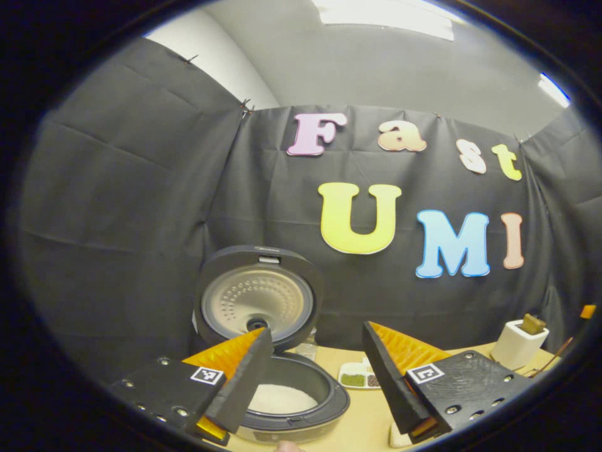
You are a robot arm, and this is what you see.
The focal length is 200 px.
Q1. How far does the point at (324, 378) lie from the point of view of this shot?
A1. Close to 29.8 cm.

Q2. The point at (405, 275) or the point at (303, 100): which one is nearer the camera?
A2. The point at (405, 275) is closest.

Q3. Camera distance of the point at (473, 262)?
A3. The depth is 61.5 cm.

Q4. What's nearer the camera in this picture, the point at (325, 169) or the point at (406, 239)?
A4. The point at (406, 239) sits closer.

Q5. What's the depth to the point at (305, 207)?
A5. Its depth is about 89.0 cm.

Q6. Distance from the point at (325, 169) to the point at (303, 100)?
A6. Looks like 241.7 cm.

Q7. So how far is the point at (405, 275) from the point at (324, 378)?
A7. That's roughly 58.0 cm.

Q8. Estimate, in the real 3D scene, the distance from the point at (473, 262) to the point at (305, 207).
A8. Close to 82.5 cm.

